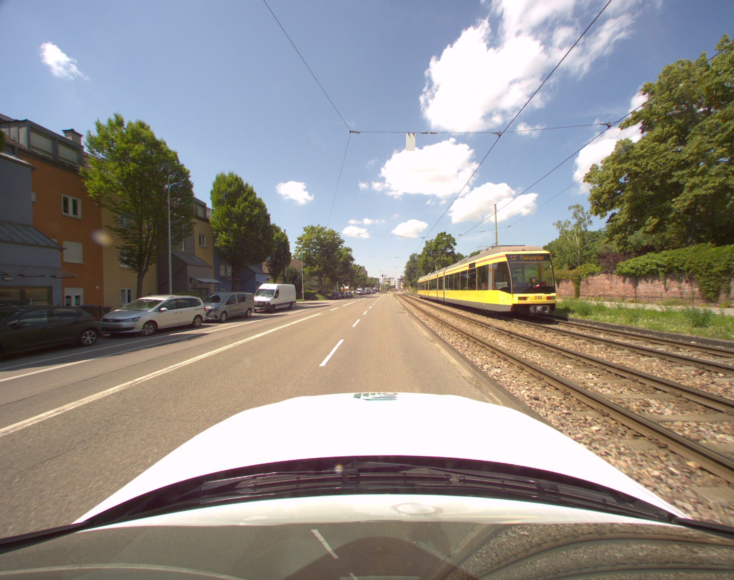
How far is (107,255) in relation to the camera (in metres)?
18.3

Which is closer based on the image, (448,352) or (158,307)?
(448,352)

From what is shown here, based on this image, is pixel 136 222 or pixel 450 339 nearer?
pixel 450 339

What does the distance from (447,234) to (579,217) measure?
36.4 m

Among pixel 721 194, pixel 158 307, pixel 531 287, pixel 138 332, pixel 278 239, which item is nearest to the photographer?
pixel 138 332

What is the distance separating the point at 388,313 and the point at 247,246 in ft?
61.1

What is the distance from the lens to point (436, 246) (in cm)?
7330

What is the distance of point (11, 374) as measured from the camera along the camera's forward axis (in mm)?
5961

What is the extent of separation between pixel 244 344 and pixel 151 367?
7.61 feet

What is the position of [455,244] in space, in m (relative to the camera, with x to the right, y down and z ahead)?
(22.46, -11.74, 74.28)

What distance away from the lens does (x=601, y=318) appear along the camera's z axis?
1048cm

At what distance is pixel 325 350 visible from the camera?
7.09 meters

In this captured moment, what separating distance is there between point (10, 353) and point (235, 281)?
21.9 metres

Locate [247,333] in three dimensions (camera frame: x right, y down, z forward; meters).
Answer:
(-4.73, 1.68, 10.40)

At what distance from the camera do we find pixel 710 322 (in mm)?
7968

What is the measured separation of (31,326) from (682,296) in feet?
89.0

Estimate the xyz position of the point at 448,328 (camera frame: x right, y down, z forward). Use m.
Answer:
(2.95, 1.55, 10.61)

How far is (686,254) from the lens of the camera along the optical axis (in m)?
14.0

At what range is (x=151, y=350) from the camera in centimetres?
800

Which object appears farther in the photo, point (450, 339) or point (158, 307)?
point (158, 307)

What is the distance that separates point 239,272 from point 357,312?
52.7ft

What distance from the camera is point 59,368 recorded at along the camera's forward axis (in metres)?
6.31

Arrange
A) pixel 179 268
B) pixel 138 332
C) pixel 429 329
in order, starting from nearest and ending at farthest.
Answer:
1. pixel 429 329
2. pixel 138 332
3. pixel 179 268
